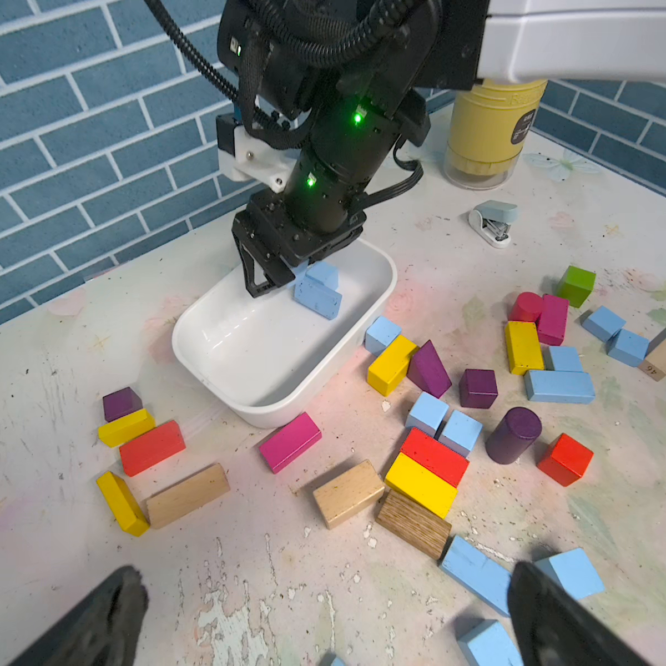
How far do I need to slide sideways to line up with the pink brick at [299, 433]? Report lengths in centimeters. left 2.3
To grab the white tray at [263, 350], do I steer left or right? left
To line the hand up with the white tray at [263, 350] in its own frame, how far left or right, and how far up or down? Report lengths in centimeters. left 7.2, down 10.8
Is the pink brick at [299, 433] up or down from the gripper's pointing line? down
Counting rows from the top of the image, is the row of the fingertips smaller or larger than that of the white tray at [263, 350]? larger
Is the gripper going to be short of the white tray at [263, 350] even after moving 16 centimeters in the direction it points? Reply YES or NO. YES
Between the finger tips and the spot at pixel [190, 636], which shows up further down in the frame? the spot at pixel [190, 636]
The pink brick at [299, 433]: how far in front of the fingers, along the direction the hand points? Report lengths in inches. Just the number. 9.4
